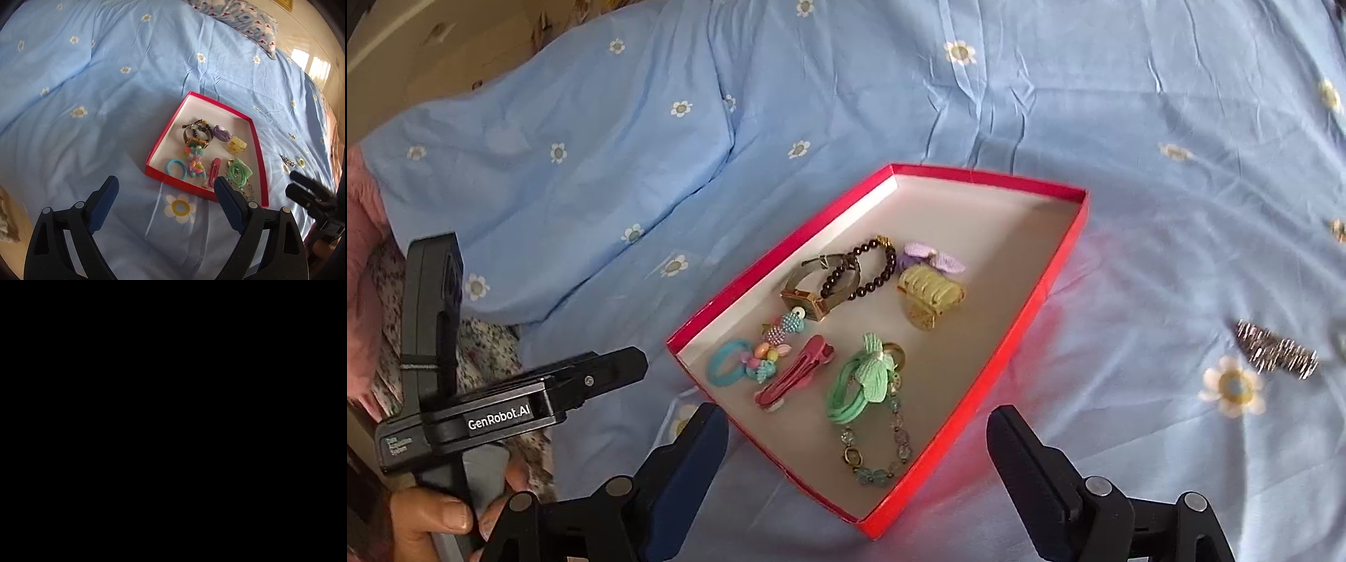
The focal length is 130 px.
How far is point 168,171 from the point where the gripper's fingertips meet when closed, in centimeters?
6.7

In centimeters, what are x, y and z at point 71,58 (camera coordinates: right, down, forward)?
(-42.4, -37.3, 39.3)

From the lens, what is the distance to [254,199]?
0.592 feet

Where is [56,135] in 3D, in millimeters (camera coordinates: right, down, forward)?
(-246, -12, 224)

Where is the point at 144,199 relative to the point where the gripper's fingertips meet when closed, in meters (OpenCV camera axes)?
(-0.028, 0.043, 0.035)

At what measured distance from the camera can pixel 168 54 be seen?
48.1cm

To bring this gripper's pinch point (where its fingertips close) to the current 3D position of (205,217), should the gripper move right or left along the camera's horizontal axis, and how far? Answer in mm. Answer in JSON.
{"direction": "right", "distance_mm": 55}

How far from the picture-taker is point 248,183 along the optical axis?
202 mm

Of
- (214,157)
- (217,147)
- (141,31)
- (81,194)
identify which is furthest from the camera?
(141,31)

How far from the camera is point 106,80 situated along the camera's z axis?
424 millimetres

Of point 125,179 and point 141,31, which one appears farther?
point 141,31

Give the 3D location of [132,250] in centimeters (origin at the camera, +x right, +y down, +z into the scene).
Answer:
(-4.5, 14.5, 12.8)

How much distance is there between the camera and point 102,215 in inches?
2.73

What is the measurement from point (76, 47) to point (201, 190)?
74.2cm

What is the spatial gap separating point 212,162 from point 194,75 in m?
0.424

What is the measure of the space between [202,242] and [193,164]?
12.1 centimetres

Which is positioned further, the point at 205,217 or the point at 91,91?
the point at 91,91

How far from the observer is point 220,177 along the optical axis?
99 millimetres

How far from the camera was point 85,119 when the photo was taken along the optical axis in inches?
10.84

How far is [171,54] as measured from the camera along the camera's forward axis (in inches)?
18.97

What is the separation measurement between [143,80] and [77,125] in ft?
0.999

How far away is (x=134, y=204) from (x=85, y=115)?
250 millimetres

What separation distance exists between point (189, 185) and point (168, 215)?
0.050 metres

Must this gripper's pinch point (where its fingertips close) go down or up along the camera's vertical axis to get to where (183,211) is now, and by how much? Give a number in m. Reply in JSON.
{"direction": "down", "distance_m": 0.059}

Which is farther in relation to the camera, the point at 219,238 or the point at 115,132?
the point at 115,132

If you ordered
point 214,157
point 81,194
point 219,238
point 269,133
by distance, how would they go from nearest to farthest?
point 219,238 → point 81,194 → point 214,157 → point 269,133

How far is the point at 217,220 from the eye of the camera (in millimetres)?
153
